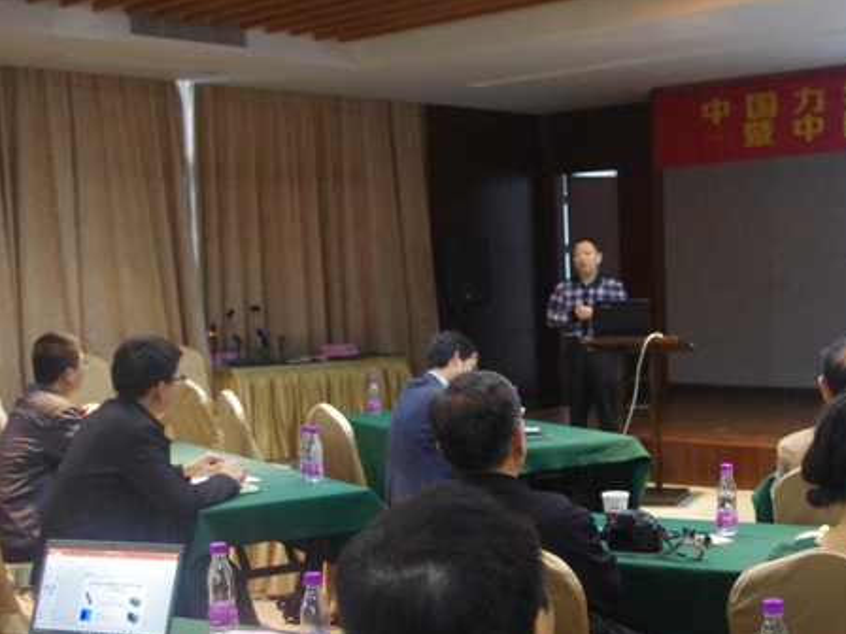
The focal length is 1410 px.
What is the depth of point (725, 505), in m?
3.847
